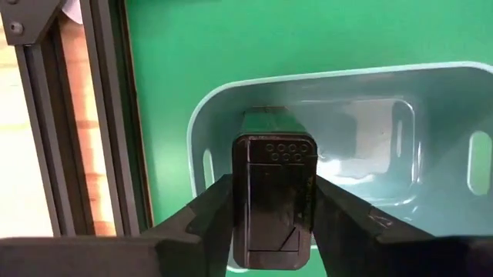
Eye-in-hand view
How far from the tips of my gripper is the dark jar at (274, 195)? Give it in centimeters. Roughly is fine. About 2 cm
